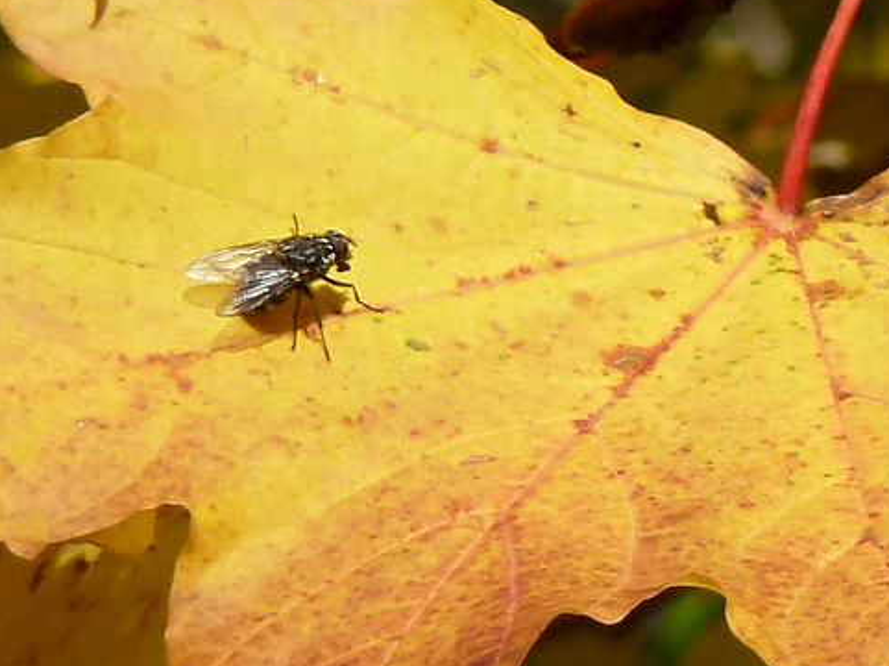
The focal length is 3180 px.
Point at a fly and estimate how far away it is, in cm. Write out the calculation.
Location: (280, 272)
Opposite edges: (182, 276), (355, 283)
Apparent span = sqrt((355 - 182)**2 + (283 - 276)**2) = 173 px
Physical span ~ 1.0 cm
Depth = focal length * physical span / apparent span = 3180 * 1.0 / 173 = 18.4 cm
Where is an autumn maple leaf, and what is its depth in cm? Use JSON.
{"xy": [525, 382], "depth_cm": 18.3}
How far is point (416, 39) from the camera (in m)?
0.192
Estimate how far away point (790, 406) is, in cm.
18.1
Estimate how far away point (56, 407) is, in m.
0.180
